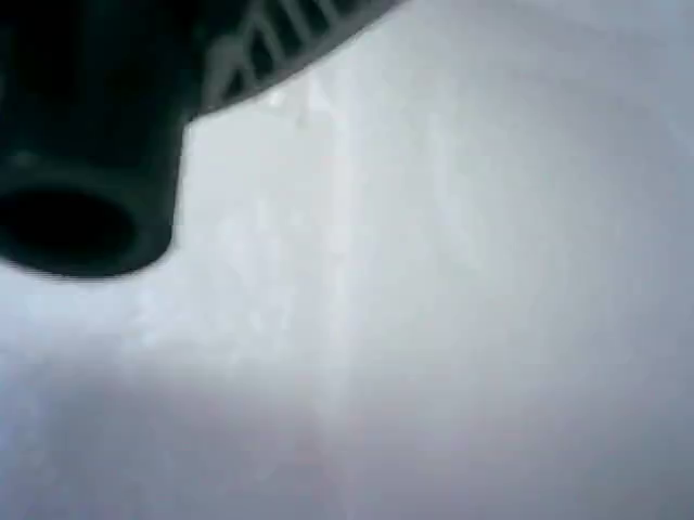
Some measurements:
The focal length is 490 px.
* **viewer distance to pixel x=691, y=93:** 145 millimeters.
